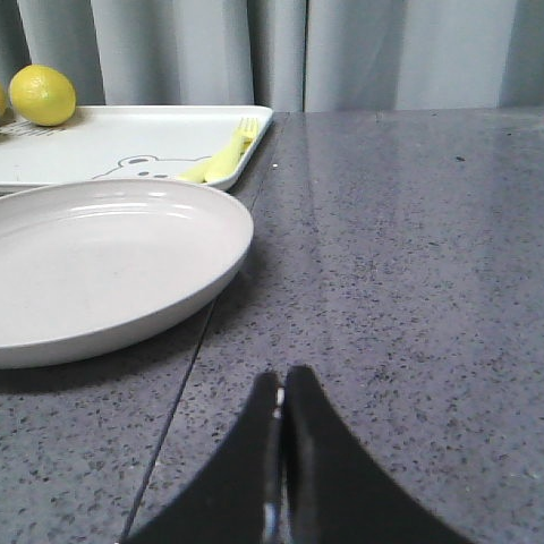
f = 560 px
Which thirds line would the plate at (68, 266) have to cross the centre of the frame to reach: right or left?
right
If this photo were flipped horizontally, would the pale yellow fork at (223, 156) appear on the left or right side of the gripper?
right
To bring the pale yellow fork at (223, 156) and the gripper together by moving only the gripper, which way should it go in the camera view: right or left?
left
